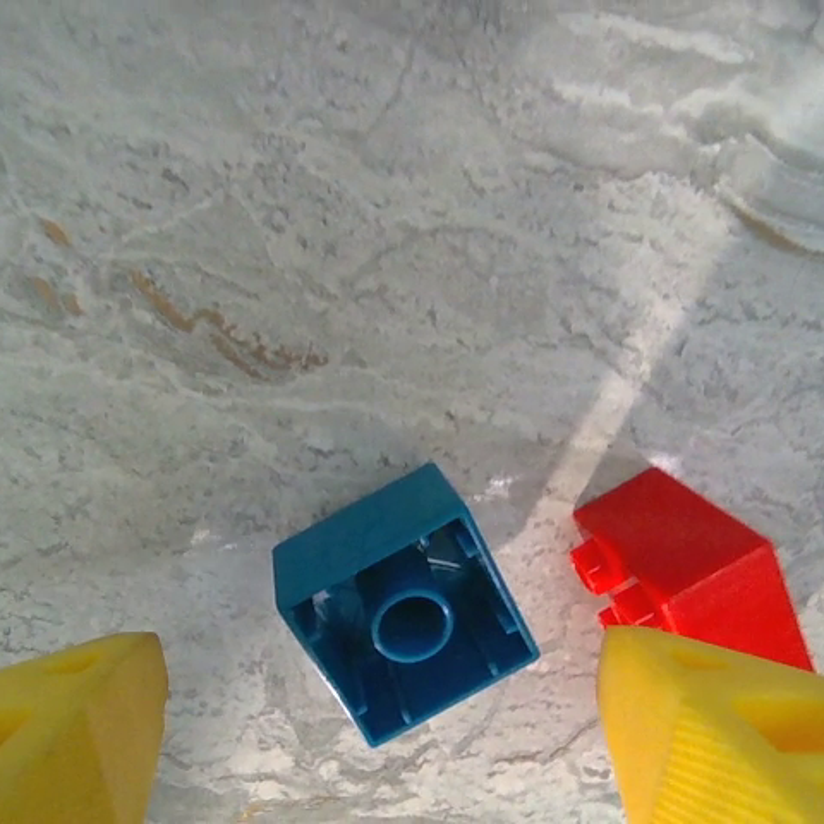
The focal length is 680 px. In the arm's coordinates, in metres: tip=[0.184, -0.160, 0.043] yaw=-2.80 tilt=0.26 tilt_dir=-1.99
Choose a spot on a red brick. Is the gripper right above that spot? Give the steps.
Red brick: pixel (687, 558)
Spot straight below the gripper: (363, 618)
Offset right in the picture ≈ 0.051 m
Offset up in the picture ≈ 0.008 m
Picture right, in the arm's axes = (cos(yaw), sin(yaw)) = (cos(-2.80), sin(-2.80)) = (-0.942, -0.335)
Picture up, in the arm's axes = (-sin(yaw), cos(yaw)) = (0.335, -0.942)
Move = offset right × picture right + offset up × picture up = 0.051 × (-0.942, -0.335) + 0.008 × (0.335, -0.942) = (-0.045, -0.025) m
Target = tip + move = (0.184, -0.160) + (-0.045, -0.025) = (0.139, -0.185) m
Distance to move = √((-0.045)² + (-0.025)²) = 0.051 m
Lined up (within 0.02 m)? 0.051 ≥ 0.02, so no
